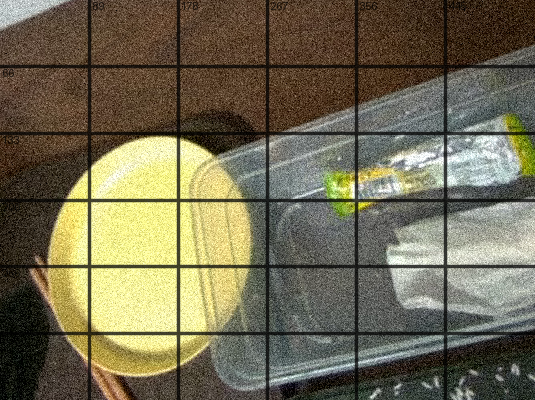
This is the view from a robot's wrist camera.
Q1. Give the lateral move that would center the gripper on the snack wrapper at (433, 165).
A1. Right 0.087 metres

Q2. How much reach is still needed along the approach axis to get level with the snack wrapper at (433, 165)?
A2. 0.228 metres

